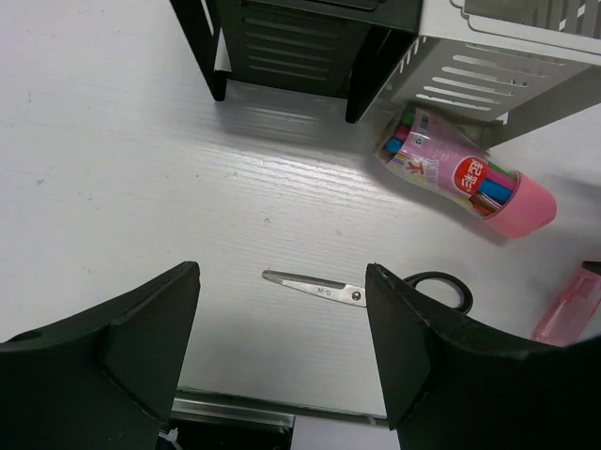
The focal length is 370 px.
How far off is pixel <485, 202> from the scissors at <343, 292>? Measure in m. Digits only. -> 0.118
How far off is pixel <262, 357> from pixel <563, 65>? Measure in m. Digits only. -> 0.254
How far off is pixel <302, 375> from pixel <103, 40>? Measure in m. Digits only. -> 0.293
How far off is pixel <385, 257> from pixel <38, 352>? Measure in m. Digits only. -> 0.249
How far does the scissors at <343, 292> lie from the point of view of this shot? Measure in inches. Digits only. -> 10.9
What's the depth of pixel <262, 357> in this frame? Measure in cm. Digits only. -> 27.7
